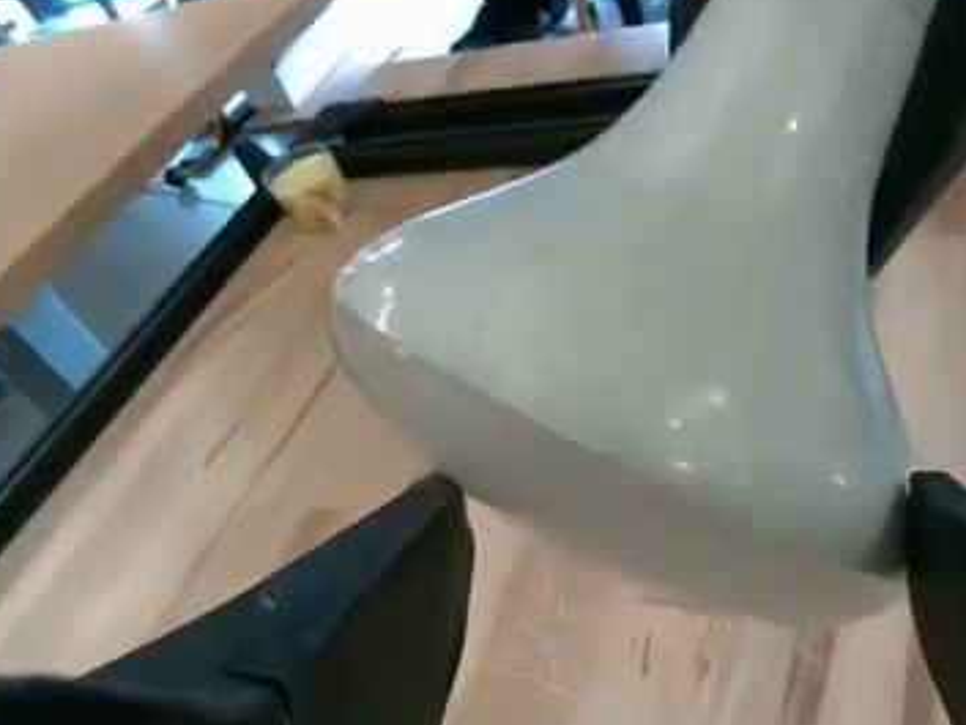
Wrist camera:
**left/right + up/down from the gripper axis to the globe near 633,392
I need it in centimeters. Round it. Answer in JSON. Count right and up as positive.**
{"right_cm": 0, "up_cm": 2}

